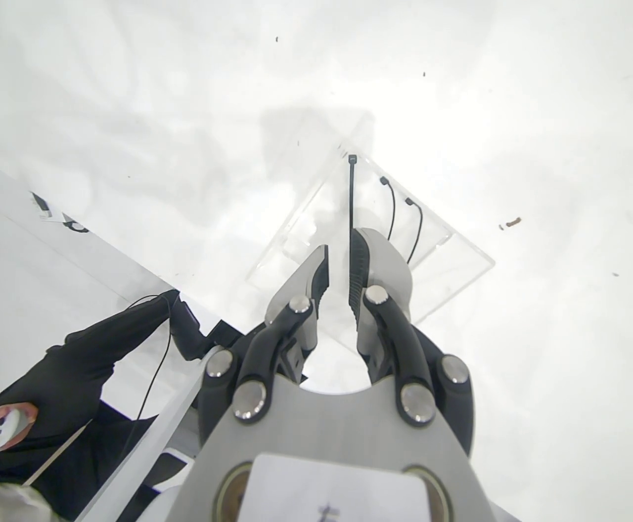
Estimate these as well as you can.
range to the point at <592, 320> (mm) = 153
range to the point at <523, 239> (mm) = 138
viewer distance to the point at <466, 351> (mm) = 177
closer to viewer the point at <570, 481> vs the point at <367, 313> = point at <367, 313>
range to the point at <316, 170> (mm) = 138
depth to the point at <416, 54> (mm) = 111
